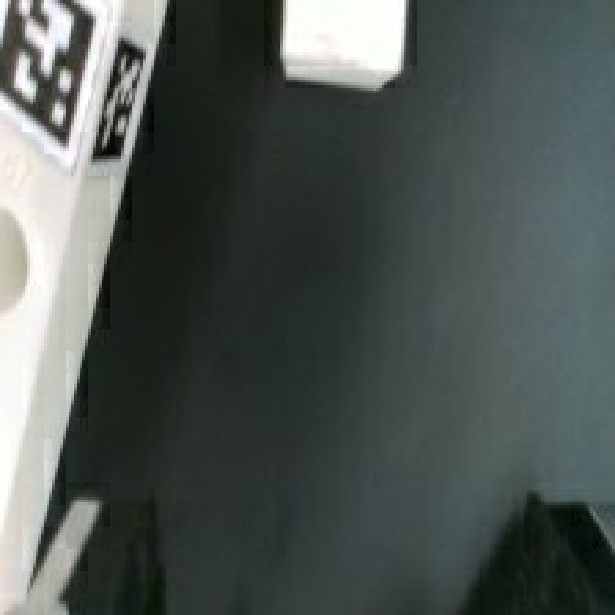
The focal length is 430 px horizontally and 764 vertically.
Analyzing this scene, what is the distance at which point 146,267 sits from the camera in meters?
0.146

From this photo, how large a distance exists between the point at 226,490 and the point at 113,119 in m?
0.080

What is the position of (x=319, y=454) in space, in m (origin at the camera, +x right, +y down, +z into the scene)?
(0.003, 0.031, 0.155)

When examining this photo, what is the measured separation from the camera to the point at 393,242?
0.484ft

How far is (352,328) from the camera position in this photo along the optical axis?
15.0cm

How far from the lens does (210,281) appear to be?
147mm

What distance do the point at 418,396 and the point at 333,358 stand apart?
3.1 cm

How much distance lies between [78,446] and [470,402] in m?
0.138

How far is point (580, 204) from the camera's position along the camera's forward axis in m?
0.148

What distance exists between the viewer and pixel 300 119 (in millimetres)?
142

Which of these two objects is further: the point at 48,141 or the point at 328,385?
the point at 328,385

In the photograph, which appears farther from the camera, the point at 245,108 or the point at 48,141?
the point at 245,108

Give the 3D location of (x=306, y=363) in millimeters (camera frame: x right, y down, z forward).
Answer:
(-2, 12, 151)

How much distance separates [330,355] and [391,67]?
0.060 m

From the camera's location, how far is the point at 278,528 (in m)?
0.157

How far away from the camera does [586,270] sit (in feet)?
0.494
